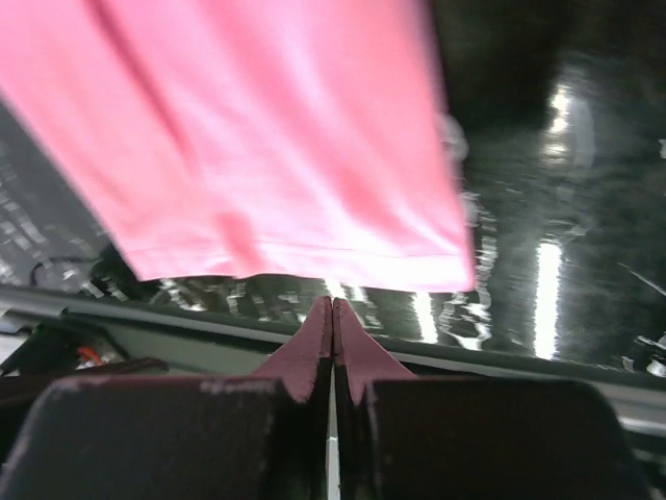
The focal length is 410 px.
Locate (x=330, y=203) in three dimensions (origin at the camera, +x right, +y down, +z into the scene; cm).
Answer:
(-0.3, -2.3, 18.3)

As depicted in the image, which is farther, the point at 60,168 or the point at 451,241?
the point at 60,168

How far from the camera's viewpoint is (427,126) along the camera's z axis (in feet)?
0.487

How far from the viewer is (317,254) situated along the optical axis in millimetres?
207

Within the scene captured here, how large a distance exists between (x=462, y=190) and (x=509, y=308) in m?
0.070

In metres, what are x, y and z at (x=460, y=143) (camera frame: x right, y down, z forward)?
(0.045, -0.041, 0.150)

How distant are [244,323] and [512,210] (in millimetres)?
216

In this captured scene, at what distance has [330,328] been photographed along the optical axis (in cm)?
11.3

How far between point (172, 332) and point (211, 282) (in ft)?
0.394

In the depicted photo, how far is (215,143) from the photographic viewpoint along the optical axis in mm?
184

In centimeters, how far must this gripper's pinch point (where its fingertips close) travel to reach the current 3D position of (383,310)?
9.0

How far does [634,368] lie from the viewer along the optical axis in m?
0.193

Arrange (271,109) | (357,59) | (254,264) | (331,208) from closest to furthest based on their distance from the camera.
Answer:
(357,59)
(271,109)
(331,208)
(254,264)

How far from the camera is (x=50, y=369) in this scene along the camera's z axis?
1.459ft

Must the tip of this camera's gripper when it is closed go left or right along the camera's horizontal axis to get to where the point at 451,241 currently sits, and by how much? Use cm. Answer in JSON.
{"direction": "right", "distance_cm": 5.0}

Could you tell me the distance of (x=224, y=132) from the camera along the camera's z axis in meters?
0.178

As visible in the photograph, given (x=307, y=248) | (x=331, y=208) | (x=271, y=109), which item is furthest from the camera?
(x=307, y=248)

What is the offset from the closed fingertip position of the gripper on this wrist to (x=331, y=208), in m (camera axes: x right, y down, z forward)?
(-0.001, -0.040, 0.035)

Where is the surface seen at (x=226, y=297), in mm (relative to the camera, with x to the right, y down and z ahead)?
(-79, 30, 289)

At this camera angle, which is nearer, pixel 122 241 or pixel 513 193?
pixel 513 193

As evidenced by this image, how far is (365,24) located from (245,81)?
0.053m

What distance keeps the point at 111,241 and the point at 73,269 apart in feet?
0.306

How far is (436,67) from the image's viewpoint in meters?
0.135

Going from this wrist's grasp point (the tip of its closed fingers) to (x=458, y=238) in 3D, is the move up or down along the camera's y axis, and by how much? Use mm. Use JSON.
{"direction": "up", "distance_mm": 26}

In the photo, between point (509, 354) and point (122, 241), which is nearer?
point (509, 354)

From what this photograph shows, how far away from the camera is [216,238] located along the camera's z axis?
0.753ft

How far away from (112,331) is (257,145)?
0.336m
